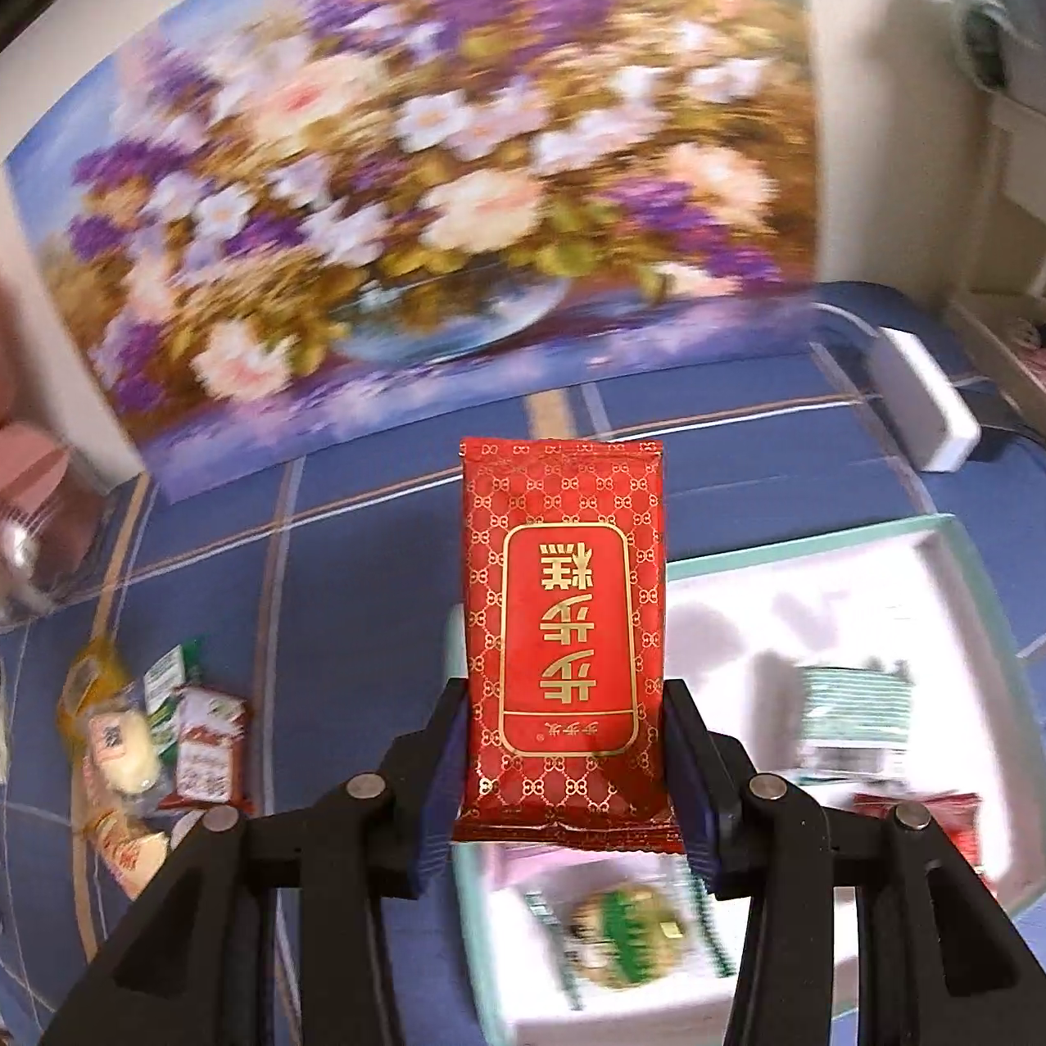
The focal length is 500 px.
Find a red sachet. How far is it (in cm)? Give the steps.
Location: (562, 518)
Opposite edges: (467, 643), (662, 646)
Apparent size = √((662 − 467)² + (646 − 643)²) = 195 px
Actual size ≈ 4.8 cm
Depth = focal length × actual size / apparent size = 500 × 4.8 / 195 = 12.3 cm
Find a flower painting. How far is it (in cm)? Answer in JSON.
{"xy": [307, 201], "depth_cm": 23.0}
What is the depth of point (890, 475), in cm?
28.9
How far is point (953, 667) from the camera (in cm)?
21.6
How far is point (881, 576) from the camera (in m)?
0.25
